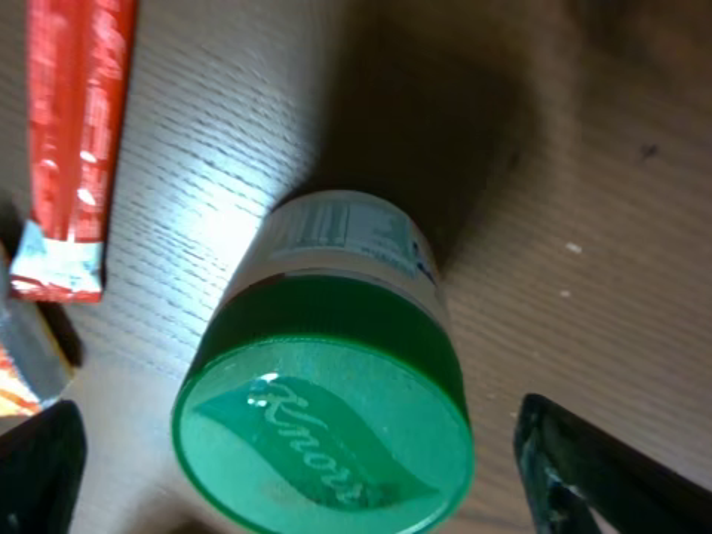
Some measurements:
Q1. By how much should the gripper move forward to bring its tips level with the red packet near (80, 28)?
A1. Projected onto the approach axis, the distance from the fingertips to the red packet near (80, 28) comes to 85mm.

Q2. Please report the left/right offset of the green lid near (321, 430) from the gripper.
A2. The arm's lateral step to align the jaws with the green lid near (321, 430) is 6mm right.

Q3. teleop check: sideways distance from claw to the red packet near (80, 28)?
A3. Lining my fingers up with the red packet near (80, 28) takes a sideways move of 63mm left.

